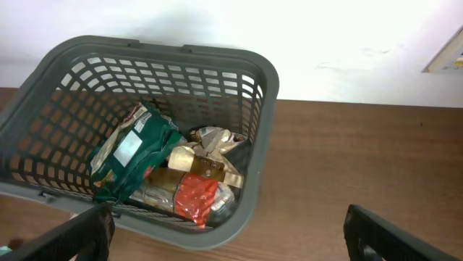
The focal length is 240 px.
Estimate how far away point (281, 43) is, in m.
0.50
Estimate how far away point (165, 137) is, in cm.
44.0
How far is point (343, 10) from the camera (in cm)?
41.7
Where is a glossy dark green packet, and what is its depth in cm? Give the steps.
Pixel: (143, 140)
Opposite edges: (95, 190), (167, 116)
Apparent size = √((167 − 95)² + (190 − 116)²) = 103 px
Actual size ≈ 20.4 cm
Distance from the camera = focal length × actual size / apparent size = 240 × 20.4 / 103 = 47.5 cm
